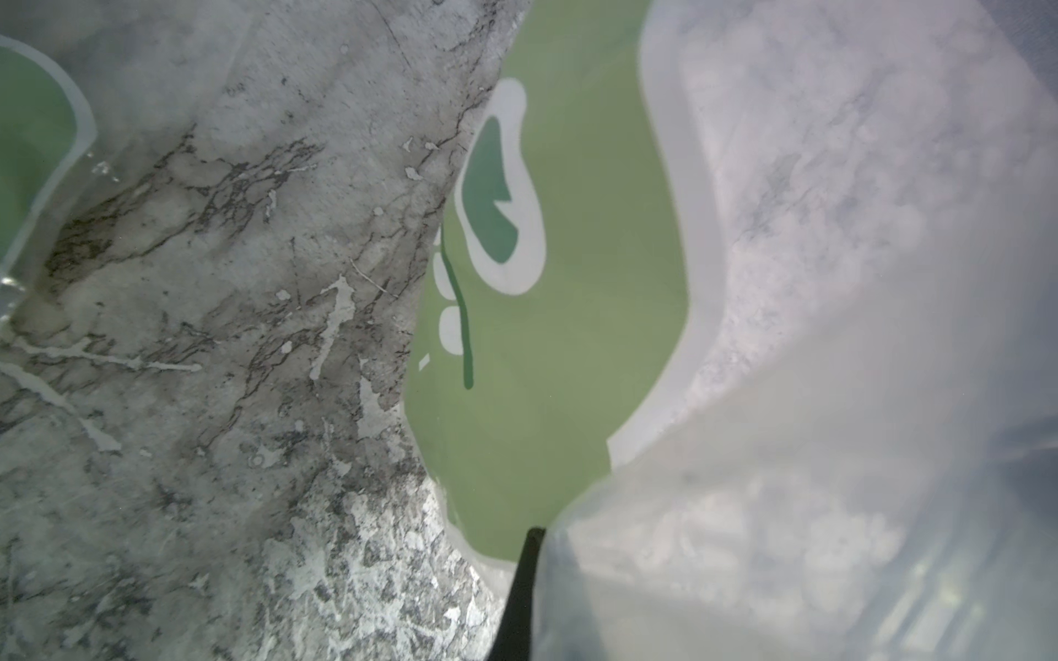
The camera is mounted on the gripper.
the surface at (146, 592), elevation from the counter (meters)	0.000
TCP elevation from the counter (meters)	0.088
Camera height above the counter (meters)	0.187
